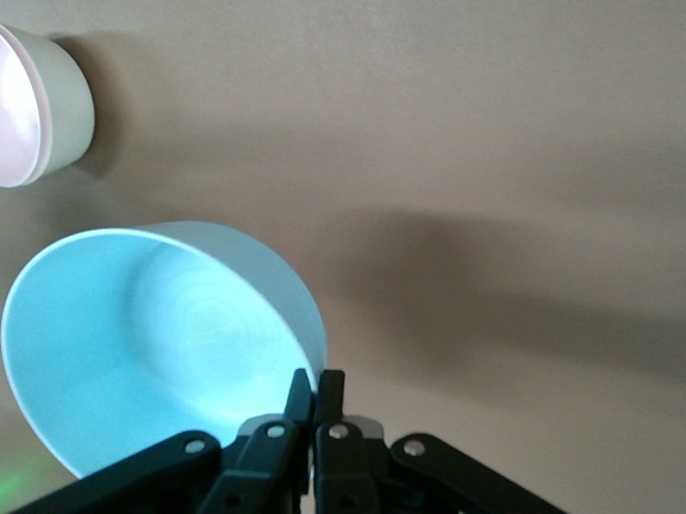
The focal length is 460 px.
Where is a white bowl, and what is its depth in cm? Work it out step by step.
Pixel: (69, 98)
Endpoints: (31, 33), (31, 182)
Size in the image = 182 - 33 = 149 px
True size: about 10.7 cm
Depth = focal length * true size / size in the image = 460 * 10.7 / 149 = 33.0 cm
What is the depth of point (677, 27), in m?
0.206
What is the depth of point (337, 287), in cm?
31.7
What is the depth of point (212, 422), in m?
0.198
